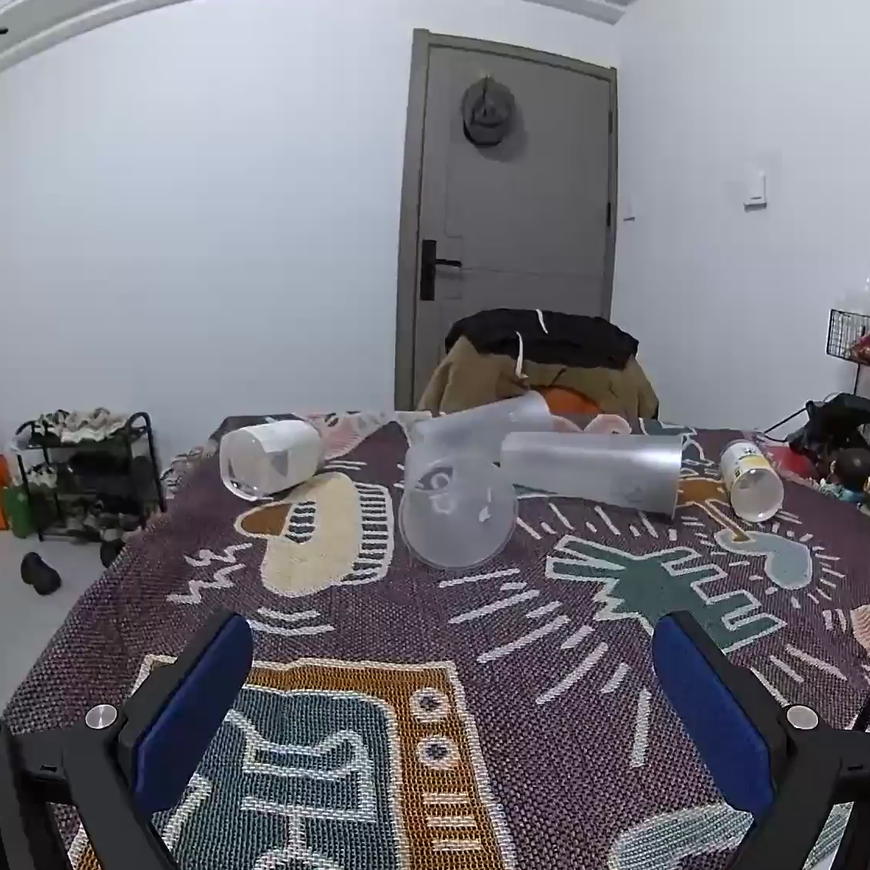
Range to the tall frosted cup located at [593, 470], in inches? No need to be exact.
around 18 inches
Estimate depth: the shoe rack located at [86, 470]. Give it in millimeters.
around 1517 millimeters
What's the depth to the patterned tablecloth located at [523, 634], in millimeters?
around 289 millimeters
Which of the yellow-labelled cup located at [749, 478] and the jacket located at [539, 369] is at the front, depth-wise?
the yellow-labelled cup
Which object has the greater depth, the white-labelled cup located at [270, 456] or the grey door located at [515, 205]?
the grey door
